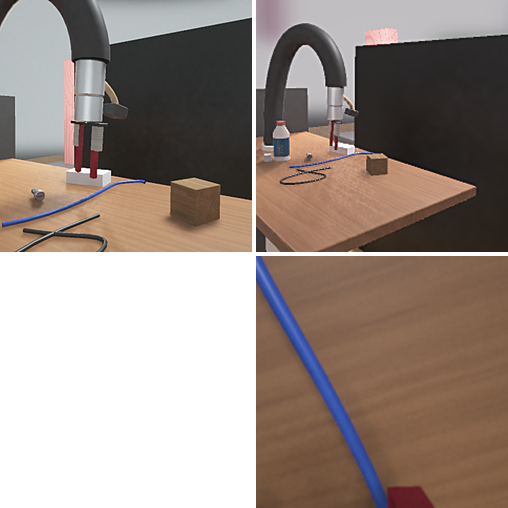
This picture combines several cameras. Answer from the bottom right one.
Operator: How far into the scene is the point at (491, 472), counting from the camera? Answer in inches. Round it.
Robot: 7
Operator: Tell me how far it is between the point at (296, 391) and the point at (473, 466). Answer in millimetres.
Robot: 94
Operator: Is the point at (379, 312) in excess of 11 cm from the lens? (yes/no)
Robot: yes
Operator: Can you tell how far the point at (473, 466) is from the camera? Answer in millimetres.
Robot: 177
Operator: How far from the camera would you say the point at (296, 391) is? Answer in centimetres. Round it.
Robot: 16
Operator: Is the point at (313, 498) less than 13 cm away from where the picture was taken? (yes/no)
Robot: no
